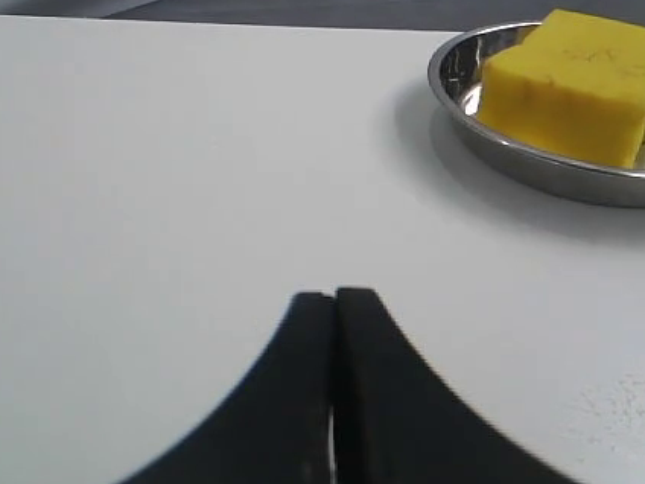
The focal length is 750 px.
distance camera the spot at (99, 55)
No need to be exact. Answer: 60 centimetres.
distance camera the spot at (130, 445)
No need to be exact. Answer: 31 centimetres.
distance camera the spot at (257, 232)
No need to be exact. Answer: 42 centimetres.
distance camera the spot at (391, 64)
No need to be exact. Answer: 61 centimetres.
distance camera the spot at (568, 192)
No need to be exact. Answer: 45 centimetres.
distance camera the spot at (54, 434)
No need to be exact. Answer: 32 centimetres.
